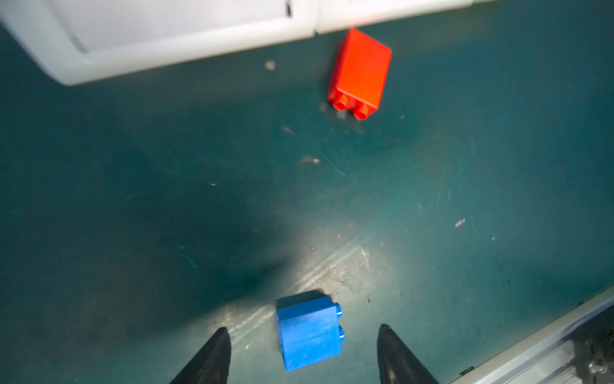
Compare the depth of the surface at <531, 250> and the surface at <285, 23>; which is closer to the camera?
surface at <285, 23>
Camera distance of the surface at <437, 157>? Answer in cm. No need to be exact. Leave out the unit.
17
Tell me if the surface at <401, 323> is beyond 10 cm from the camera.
yep
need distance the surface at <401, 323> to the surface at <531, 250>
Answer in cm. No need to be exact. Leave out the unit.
15
